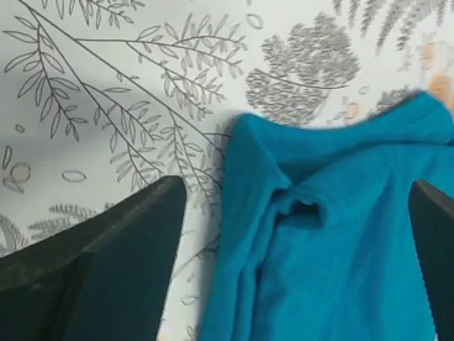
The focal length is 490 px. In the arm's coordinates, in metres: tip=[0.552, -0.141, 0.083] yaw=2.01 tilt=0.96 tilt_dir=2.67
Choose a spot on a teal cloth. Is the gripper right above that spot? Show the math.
Teal cloth: pixel (316, 328)
Spot straight below the gripper: (181, 141)
Error right in the image ≈ 0.056 m
Error up in the image ≈ -0.115 m
Image right, in the arm's axes = (cos(yaw), sin(yaw)) = (cos(2.01), sin(2.01)) = (-0.425, 0.905)
Image up, in the arm's axes = (-sin(yaw), cos(yaw)) = (-0.905, -0.425)
Move = error right × image right + error up × image up = 0.056 × (-0.425, 0.905) + (-0.115) × (-0.905, -0.425) = (0.080, 0.100) m
New position = tip + move = (0.552, -0.141) + (0.080, 0.100) = (0.632, -0.041) m
Distance to move = √(0.080² + 0.100²) = 0.128 m
Lined up (within 0.02 m)? 0.128 ≥ 0.02, so no
